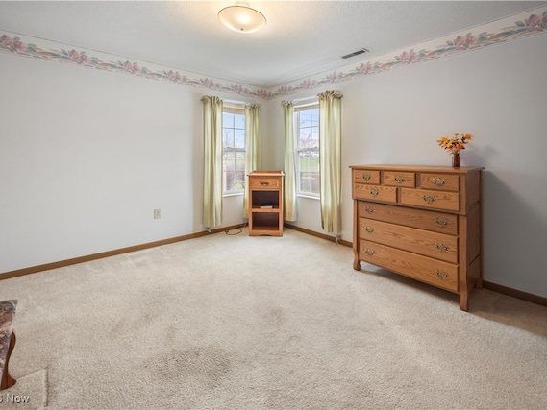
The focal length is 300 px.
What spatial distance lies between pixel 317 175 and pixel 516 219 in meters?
2.44

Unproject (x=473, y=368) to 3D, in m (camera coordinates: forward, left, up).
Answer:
(1.64, -1.11, -0.91)

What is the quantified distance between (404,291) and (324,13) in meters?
2.43

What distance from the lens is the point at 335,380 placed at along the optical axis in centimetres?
158

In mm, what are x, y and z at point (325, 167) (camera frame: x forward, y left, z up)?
(4033, -701, 504)

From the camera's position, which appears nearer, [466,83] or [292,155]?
[466,83]

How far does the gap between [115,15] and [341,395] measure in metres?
3.16

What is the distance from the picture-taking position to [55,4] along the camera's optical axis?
2.37 m

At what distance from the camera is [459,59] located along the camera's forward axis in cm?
272

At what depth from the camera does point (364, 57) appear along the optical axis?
3.42 m

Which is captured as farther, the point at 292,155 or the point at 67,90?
the point at 292,155

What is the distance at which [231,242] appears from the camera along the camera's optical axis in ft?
13.6

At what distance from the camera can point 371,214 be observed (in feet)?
9.45

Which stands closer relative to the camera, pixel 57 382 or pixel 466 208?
pixel 57 382

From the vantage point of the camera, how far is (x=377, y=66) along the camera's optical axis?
3387 mm

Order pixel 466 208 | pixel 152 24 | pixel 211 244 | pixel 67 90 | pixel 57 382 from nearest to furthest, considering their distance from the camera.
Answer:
pixel 57 382 < pixel 466 208 < pixel 152 24 < pixel 67 90 < pixel 211 244

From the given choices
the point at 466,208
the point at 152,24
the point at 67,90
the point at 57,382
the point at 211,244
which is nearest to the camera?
the point at 57,382

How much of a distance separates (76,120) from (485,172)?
4.06 m

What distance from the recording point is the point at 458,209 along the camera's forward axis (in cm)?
225

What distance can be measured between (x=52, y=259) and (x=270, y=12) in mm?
3234

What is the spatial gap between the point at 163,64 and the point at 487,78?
350cm

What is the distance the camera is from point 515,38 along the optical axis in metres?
2.38

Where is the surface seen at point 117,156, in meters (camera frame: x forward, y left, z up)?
(3.59, 1.81, 0.57)
